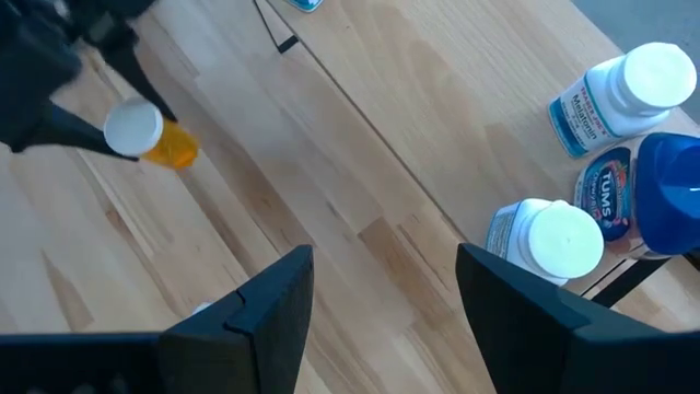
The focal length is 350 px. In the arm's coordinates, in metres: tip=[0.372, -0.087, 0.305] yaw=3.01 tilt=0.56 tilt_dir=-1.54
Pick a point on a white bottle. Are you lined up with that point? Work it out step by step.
White bottle: pixel (618, 102)
Where the gripper would land: (392, 263)
Gap right in the picture ≈ 0.136 m
Gap up in the picture ≈ 0.092 m
Picture right, in the arm's axes = (cos(yaw), sin(yaw)) = (cos(3.01), sin(3.01)) = (-0.991, 0.131)
Picture up, in the arm's axes = (-sin(yaw), cos(yaw)) = (-0.131, -0.991)
Move = gap right × picture right + gap up × picture up = 0.136 × (-0.991, 0.131) + 0.092 × (-0.131, -0.991) = (-0.147, -0.073) m
Goal = tip + move = (0.372, -0.087) + (-0.147, -0.073) = (0.225, -0.160) m
Distance to move = √((-0.147)² + (-0.073)²) = 0.164 m
Lined up (within 0.02 m)? 0.164 ≥ 0.02, so no
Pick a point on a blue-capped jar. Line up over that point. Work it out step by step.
Blue-capped jar: pixel (638, 185)
Where the gripper would land: (392, 263)
Gap right in the picture ≈ 0.140 m
Gap up in the picture ≈ 0.042 m
Picture right, in the arm's axes = (cos(yaw), sin(yaw)) = (cos(3.01), sin(3.01)) = (-0.991, 0.131)
Picture up, in the arm's axes = (-sin(yaw), cos(yaw)) = (-0.131, -0.991)
Move = gap right × picture right + gap up × picture up = 0.140 × (-0.991, 0.131) + 0.042 × (-0.131, -0.991) = (-0.144, -0.023) m
Goal = tip + move = (0.372, -0.087) + (-0.144, -0.023) = (0.228, -0.110) m
Distance to move = √((-0.144)² + (-0.023)²) = 0.146 m
Lined up before the move (within 0.02 m)? 0.146 ≥ 0.02, so no
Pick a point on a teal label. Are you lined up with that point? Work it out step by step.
Teal label: pixel (604, 198)
Where the gripper would land: (392, 263)
Gap right in the picture ≈ 0.138 m
Gap up in the picture ≈ 0.039 m
Picture right, in the arm's axes = (cos(yaw), sin(yaw)) = (cos(3.01), sin(3.01)) = (-0.991, 0.131)
Picture up, in the arm's axes = (-sin(yaw), cos(yaw)) = (-0.131, -0.991)
Move = gap right × picture right + gap up × picture up = 0.138 × (-0.991, 0.131) + 0.039 × (-0.131, -0.991) = (-0.142, -0.021) m
Goal = tip + move = (0.372, -0.087) + (-0.142, -0.021) = (0.230, -0.108) m
Distance to move = √((-0.142)² + (-0.021)²) = 0.144 m
Lined up (within 0.02 m)? 0.144 ≥ 0.02, so no
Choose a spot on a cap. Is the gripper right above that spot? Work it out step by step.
Cap: pixel (667, 181)
Where the gripper would land: (392, 263)
Gap right in the picture ≈ 0.146 m
Gap up in the picture ≈ 0.041 m
Picture right, in the arm's axes = (cos(yaw), sin(yaw)) = (cos(3.01), sin(3.01)) = (-0.991, 0.131)
Picture up, in the arm's axes = (-sin(yaw), cos(yaw)) = (-0.131, -0.991)
Move = gap right × picture right + gap up × picture up = 0.146 × (-0.991, 0.131) + 0.041 × (-0.131, -0.991) = (-0.150, -0.022) m
Goal = tip + move = (0.372, -0.087) + (-0.150, -0.022) = (0.222, -0.109) m
Distance to move = √((-0.150)² + (-0.022)²) = 0.152 m
Lined up (within 0.02 m)? 0.152 ≥ 0.02, so no
